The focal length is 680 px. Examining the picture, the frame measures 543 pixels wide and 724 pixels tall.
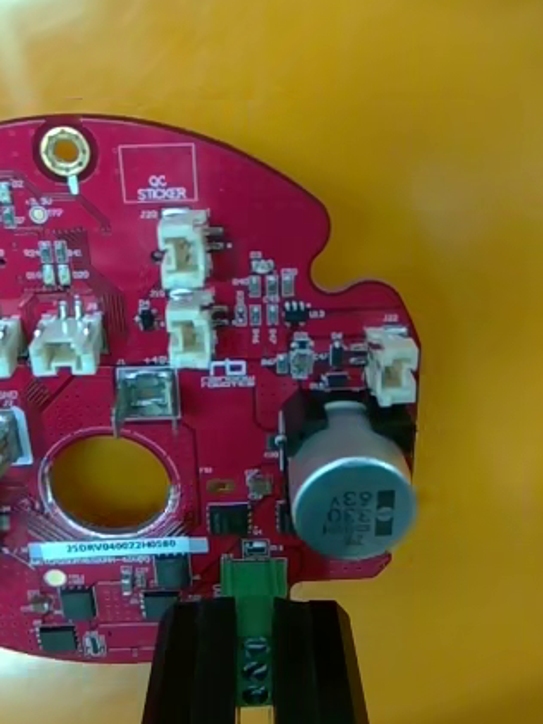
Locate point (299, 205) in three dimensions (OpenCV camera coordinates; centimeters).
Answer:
(0.4, -2.1, 9.0)

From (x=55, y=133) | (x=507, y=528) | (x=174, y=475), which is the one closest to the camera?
(x=55, y=133)

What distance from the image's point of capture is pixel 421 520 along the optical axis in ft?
0.415

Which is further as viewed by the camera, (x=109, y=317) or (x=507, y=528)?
(x=507, y=528)

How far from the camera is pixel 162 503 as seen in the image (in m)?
0.109

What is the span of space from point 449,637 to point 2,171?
0.386 feet

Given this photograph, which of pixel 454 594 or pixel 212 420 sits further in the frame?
pixel 454 594

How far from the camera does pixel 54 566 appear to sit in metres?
0.109

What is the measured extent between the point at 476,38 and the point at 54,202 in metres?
0.065

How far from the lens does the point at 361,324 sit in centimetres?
9.7

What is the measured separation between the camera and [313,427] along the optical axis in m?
0.095

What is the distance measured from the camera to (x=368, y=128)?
9.9cm

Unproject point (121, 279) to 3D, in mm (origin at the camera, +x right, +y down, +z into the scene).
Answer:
(-21, -11, 92)

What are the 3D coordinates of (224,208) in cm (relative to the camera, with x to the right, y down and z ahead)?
(-0.6, -2.1, 8.9)

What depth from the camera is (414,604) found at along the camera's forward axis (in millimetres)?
133

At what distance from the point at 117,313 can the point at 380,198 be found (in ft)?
0.143

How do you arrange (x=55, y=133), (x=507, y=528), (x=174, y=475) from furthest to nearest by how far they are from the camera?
(x=507, y=528) > (x=174, y=475) > (x=55, y=133)

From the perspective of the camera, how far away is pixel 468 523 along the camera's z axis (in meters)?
0.128

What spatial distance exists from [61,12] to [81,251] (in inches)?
1.31

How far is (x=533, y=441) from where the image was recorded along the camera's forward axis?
4.84 inches

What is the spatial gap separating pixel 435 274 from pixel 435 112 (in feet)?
0.083

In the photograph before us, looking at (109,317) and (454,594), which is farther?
(454,594)
